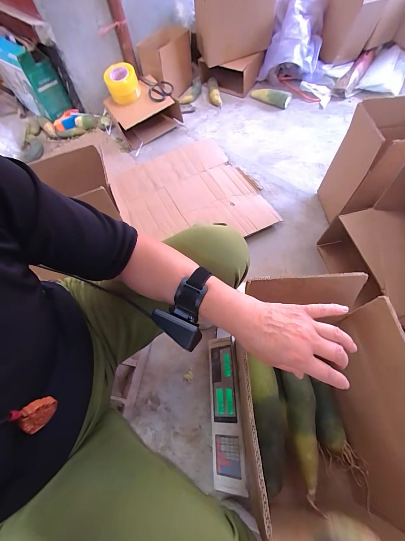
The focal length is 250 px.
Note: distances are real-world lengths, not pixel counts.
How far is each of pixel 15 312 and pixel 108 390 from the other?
0.817 feet

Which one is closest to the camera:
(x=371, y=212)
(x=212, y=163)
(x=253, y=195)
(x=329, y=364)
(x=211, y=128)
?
(x=329, y=364)

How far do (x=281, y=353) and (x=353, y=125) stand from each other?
0.789 m

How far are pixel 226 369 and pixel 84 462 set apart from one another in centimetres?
40.1

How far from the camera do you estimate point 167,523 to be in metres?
0.270

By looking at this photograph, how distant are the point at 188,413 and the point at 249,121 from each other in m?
1.360

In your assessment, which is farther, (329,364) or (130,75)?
(130,75)

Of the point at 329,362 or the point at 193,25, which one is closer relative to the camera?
the point at 329,362

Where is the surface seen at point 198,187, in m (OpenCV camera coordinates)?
(-0.017, -0.358, 1.082)

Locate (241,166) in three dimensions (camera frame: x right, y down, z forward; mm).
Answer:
(176, -473, 1135)

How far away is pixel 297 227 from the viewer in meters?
0.959

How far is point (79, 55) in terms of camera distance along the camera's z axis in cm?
115.5

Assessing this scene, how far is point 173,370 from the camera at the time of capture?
2.387 feet

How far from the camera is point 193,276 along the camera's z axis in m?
0.329

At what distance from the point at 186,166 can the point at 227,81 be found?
73.0 centimetres

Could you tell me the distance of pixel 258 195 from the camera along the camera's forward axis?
1.034m

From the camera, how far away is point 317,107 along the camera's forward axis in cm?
133.0

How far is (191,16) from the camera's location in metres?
1.393

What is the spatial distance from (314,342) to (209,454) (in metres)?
0.527

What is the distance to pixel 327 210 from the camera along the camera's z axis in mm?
1015

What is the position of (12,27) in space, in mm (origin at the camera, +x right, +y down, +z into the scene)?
(-933, -1190, 1223)

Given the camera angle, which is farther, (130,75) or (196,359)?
(130,75)

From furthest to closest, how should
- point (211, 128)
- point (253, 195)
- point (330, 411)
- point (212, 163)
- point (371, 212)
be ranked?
point (211, 128) > point (212, 163) > point (253, 195) > point (371, 212) > point (330, 411)
